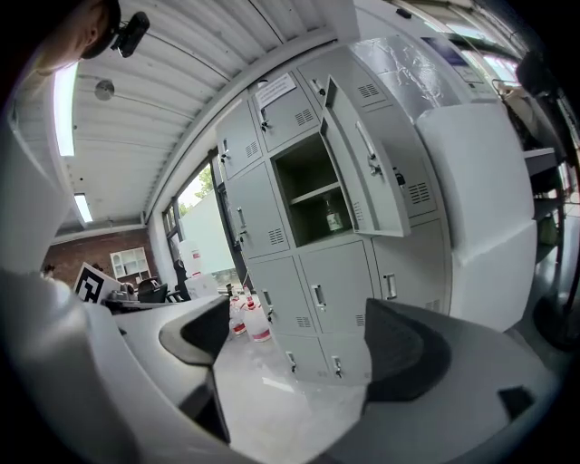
(1) is the camera less than 28 in away from the spot at pixel (333, 130)
True or false?
Solution: True
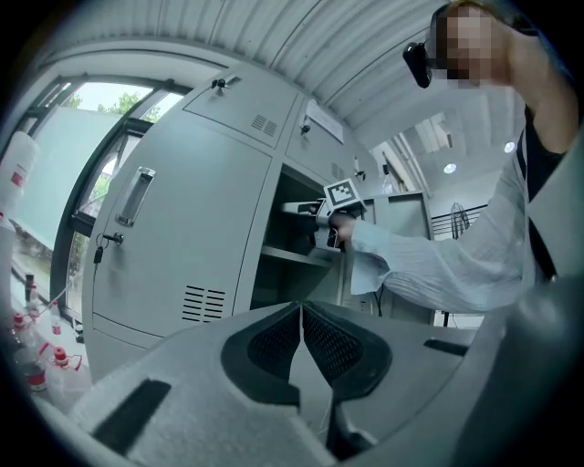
(2) is the camera less than 59 in away from the spot at pixel (391, 180)
True or false?
Solution: False
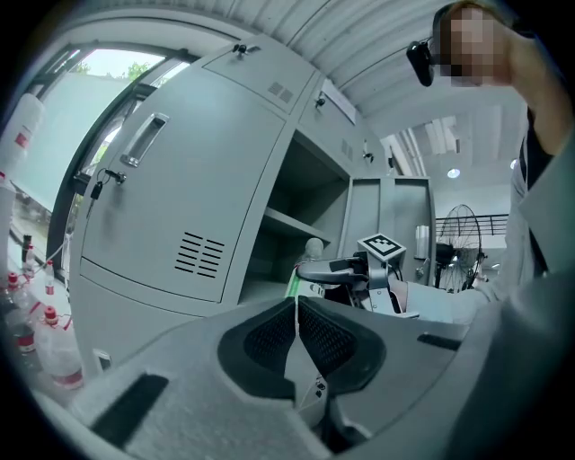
(3) is the camera less than 15 in away from the spot at pixel (232, 174)
True or false?
Solution: True
